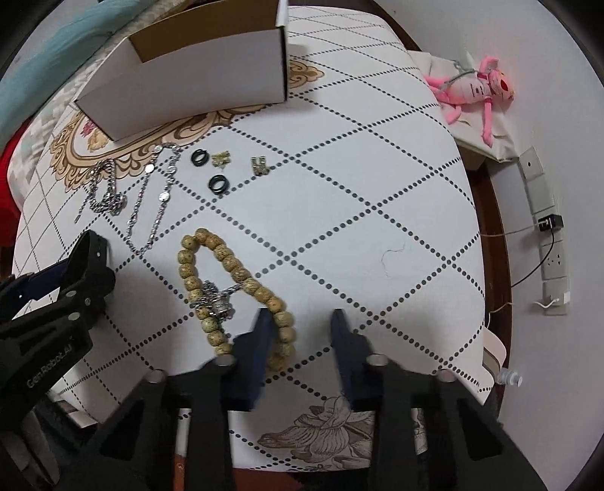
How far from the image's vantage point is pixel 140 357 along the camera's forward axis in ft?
0.395

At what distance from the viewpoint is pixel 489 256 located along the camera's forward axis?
0.571 m

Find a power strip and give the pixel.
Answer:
(551, 241)

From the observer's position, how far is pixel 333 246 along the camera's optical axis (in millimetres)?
134

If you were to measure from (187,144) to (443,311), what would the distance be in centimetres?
21.7

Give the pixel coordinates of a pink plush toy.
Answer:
[475,87]

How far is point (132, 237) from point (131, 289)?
37 mm

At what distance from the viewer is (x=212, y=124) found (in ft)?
0.498

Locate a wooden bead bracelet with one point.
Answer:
[230, 271]

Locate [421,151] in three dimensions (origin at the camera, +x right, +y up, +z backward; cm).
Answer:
(9.3, 8.0, -14.7)

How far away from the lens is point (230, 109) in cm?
15.5

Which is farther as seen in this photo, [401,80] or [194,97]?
[401,80]

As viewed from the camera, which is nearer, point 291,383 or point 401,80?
point 291,383

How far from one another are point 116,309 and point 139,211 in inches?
2.93

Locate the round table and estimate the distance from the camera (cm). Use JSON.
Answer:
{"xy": [378, 188], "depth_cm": 14.1}

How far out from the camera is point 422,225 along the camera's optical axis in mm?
137

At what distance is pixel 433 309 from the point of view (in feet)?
0.416

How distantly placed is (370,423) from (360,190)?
0.491 ft

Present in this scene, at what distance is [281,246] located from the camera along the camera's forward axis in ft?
0.441

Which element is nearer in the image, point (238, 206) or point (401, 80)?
point (238, 206)

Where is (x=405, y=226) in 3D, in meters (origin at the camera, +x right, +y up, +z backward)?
(0.067, 0.019, -0.137)
